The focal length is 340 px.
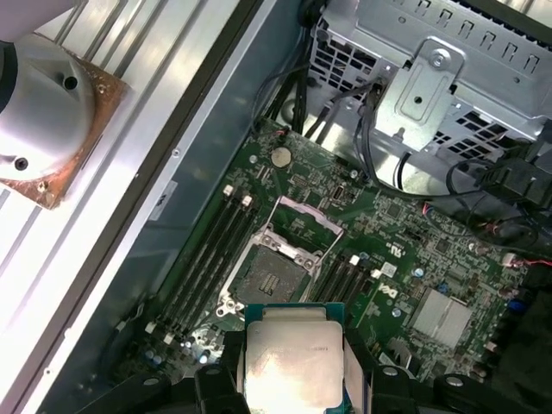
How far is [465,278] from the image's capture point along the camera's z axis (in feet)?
1.085

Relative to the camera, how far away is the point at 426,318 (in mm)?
318

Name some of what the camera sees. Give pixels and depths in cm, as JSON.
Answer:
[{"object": "cpu cover", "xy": [302, 227], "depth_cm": 33.6}]

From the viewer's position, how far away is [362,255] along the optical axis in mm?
329

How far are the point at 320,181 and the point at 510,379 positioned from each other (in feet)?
0.782

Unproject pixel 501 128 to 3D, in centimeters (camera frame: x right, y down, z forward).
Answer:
(18.0, -6.5, 26.9)

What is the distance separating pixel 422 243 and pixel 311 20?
0.753 ft

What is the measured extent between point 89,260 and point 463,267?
32.2 cm

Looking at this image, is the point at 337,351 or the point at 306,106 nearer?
the point at 337,351

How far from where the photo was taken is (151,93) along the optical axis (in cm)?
36.6

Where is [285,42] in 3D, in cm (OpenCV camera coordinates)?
(0.9, -14.7, 29.8)

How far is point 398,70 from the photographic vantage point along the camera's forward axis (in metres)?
0.263

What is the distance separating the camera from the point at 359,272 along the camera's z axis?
0.324 meters

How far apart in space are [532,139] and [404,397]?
0.845ft

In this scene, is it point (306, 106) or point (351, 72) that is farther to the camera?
point (306, 106)

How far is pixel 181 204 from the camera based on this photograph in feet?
0.872

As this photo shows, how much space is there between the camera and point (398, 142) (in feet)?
0.858

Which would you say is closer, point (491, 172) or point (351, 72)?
point (491, 172)
